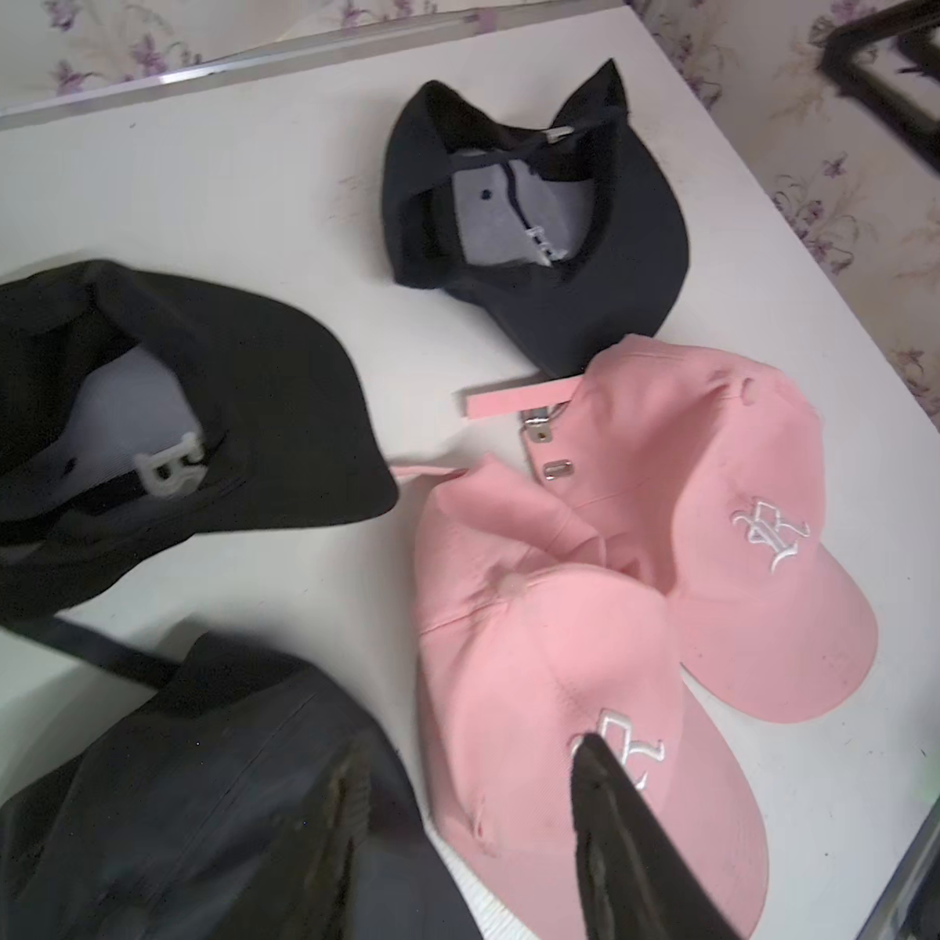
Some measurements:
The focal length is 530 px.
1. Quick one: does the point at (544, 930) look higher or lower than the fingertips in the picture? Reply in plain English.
In the picture, the point at (544, 930) appears lower than the fingertips.
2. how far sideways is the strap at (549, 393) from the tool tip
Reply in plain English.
With respect to the gripper tips, the lateral displacement of the strap at (549, 393) is 54 mm to the right.
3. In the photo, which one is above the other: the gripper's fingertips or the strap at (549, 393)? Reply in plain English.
The strap at (549, 393) appears above the gripper's fingertips in the photo.
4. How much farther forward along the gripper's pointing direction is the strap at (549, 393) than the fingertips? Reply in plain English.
Only counting the approach direction, the strap at (549, 393) is forward of the fingertip plane by 297 mm.
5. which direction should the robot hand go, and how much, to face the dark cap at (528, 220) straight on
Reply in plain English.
Pointing the fingers straight at the dark cap at (528, 220) calls for a shift of 44 mm to the right and 60 mm up.
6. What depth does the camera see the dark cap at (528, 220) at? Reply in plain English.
From the lens, the dark cap at (528, 220) is about 427 mm away.
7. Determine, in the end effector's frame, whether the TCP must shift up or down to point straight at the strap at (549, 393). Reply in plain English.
For pointing at the strap at (549, 393), the required vertical shift in the end effector's frame is down.
